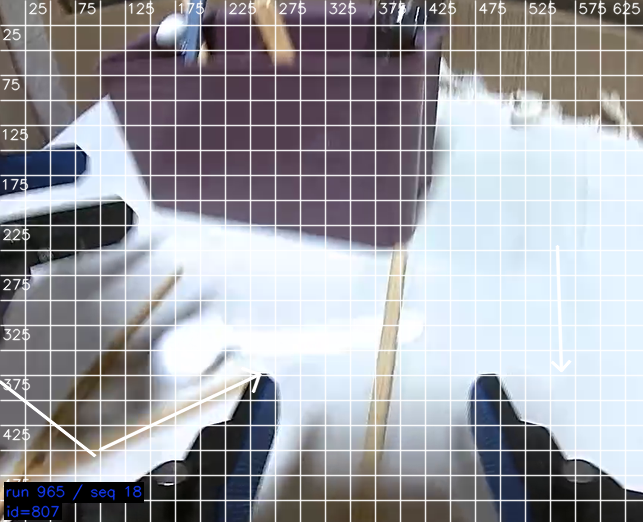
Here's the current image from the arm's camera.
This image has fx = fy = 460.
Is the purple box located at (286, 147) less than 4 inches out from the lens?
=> no
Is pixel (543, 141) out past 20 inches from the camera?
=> no
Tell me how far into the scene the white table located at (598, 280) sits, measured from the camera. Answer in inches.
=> 8.1 inches
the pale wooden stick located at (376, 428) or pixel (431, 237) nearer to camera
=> the pale wooden stick located at (376, 428)
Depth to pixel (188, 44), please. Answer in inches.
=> 9.9 inches
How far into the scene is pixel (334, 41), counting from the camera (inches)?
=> 9.4 inches
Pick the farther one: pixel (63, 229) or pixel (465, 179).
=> pixel (465, 179)
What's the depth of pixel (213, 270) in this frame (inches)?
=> 9.7 inches
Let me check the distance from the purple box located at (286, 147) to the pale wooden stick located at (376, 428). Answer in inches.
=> 5.2 inches
